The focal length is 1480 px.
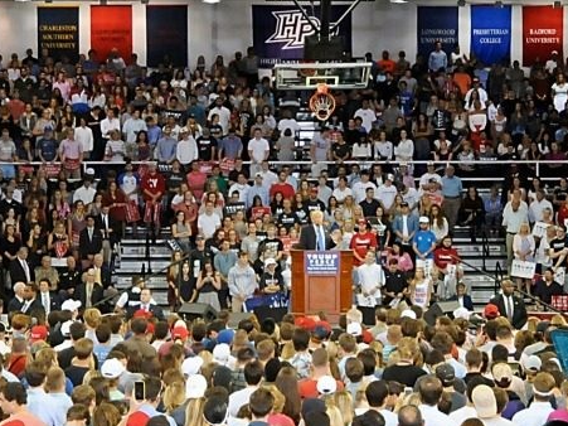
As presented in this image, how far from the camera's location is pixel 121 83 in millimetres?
31500

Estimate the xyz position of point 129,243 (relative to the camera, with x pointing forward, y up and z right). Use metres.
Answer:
(25.79, -0.54, -2.70)

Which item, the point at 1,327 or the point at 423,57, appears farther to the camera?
the point at 423,57

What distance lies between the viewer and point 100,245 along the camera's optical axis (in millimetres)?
23971

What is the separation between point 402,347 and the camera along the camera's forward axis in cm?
1123

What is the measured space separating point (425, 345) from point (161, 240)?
13.8 metres

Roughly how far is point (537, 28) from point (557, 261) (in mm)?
14270

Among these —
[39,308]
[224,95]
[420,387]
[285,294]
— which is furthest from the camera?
[224,95]

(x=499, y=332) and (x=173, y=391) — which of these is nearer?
(x=173, y=391)

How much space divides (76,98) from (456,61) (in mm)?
8862

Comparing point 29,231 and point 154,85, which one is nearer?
point 29,231

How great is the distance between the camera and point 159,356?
11486 millimetres

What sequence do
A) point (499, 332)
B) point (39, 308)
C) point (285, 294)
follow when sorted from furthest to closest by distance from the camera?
point (285, 294) → point (39, 308) → point (499, 332)

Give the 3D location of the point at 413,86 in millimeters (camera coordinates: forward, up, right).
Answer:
(32462, 2788, 2857)

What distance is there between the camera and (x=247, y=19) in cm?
3646

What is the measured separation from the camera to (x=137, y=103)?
98.6ft

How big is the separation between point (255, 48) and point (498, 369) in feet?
83.9

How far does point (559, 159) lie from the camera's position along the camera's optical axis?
2792cm

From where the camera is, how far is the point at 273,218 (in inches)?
947

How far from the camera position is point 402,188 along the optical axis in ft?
85.4

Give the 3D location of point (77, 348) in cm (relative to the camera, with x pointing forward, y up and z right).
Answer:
(1148, -105, -160)

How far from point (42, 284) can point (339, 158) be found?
908cm

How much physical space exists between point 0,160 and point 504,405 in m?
19.0
